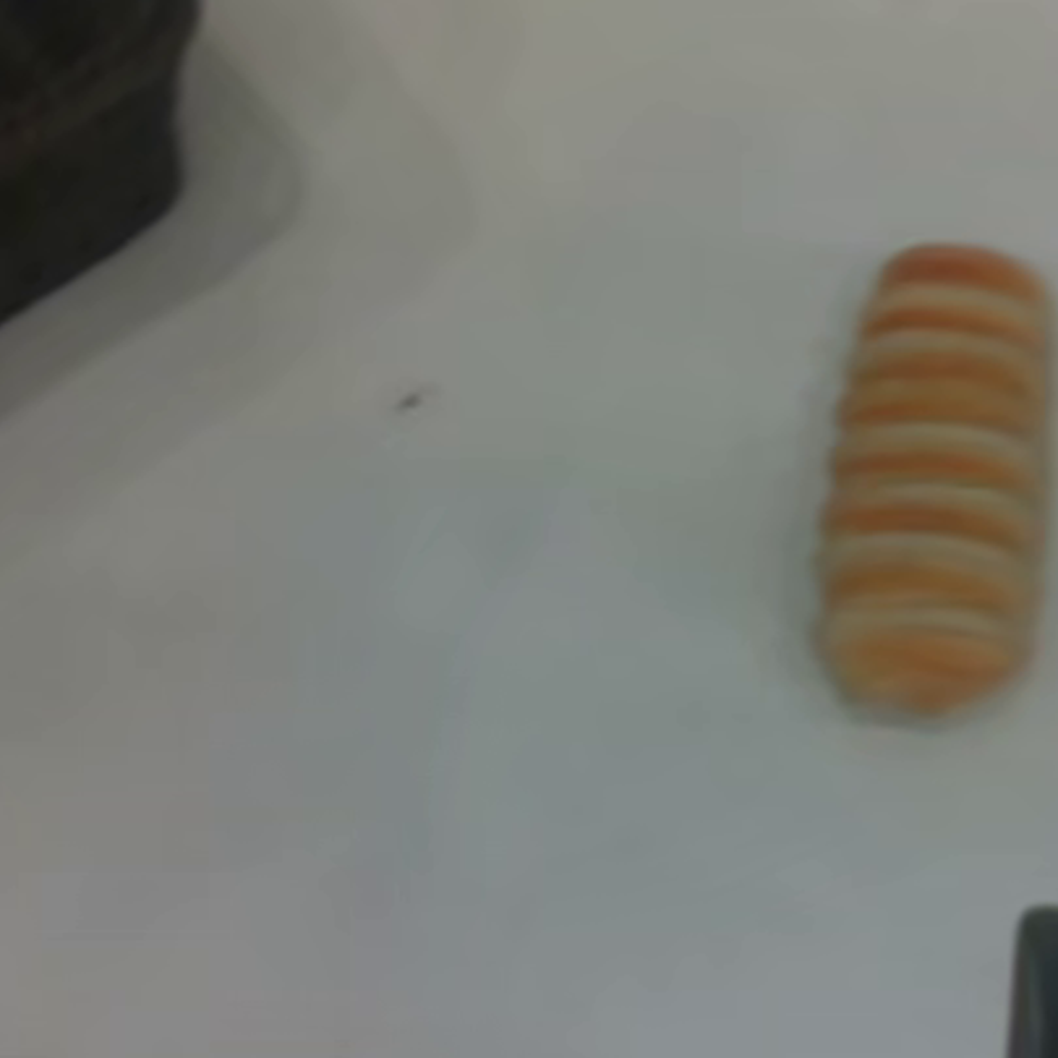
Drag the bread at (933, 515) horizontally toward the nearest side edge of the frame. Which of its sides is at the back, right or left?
Left.
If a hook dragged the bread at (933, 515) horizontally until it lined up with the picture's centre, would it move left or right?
Left.
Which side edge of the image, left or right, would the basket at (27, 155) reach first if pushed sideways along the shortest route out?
Left.
